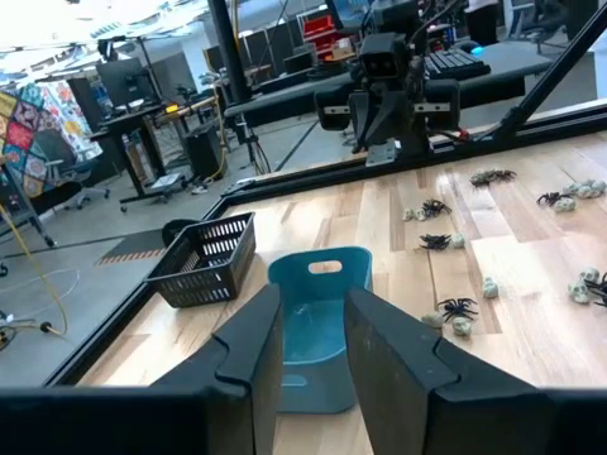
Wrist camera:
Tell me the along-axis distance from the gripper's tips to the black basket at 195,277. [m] 0.320 meters.
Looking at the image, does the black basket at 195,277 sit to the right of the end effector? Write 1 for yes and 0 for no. 0
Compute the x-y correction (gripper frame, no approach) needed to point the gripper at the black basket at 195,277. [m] Left by 0.103 meters, down by 0.151 meters.
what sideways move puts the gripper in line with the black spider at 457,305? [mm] Right by 145 millimeters.
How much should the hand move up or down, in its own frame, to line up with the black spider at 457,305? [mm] Down by 125 millimeters.
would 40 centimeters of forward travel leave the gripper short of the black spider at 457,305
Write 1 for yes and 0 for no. 0
